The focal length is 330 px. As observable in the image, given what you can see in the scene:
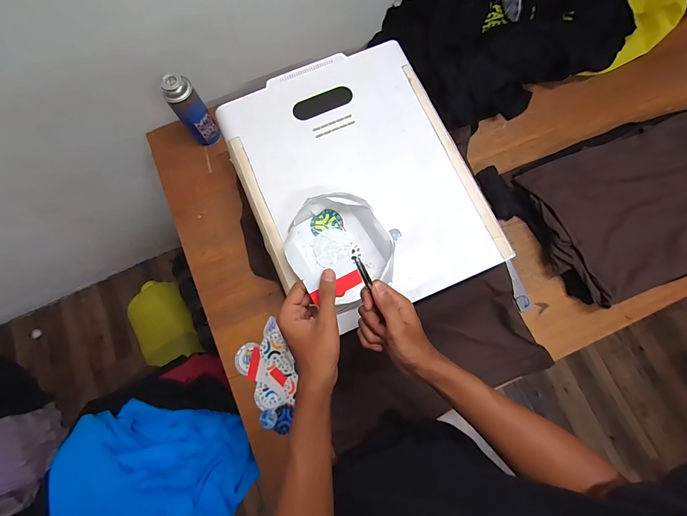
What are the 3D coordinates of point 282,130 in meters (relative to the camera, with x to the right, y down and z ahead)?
(-0.118, -0.245, 0.636)

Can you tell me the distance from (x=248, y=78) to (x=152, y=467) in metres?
1.007

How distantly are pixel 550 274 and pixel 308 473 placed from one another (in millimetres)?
653

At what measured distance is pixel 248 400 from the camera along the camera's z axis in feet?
2.241

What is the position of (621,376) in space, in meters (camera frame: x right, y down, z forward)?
(1.195, 0.509, 1.417)

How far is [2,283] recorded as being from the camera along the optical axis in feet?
4.493

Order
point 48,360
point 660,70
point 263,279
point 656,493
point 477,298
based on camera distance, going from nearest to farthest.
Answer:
point 656,493 < point 477,298 < point 263,279 < point 660,70 < point 48,360

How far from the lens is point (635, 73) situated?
32.84 inches

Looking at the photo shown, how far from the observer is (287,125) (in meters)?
0.639

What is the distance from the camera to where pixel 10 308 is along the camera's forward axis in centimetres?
146.2

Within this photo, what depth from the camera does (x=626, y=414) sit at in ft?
4.558

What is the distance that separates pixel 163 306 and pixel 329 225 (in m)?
1.001

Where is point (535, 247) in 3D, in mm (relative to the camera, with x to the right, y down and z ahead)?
(438, -25, 753)

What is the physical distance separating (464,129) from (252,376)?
0.734m

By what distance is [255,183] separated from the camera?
0.617m

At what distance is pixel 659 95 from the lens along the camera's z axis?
834mm

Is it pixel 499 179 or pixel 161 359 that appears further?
pixel 161 359

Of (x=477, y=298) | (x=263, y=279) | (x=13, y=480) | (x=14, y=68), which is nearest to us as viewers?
(x=477, y=298)

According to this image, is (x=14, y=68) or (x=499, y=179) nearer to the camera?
(x=499, y=179)

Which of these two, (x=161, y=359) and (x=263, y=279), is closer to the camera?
(x=263, y=279)

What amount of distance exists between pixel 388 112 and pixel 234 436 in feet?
2.703

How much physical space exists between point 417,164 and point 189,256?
21.16 inches

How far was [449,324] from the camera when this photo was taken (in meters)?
0.675
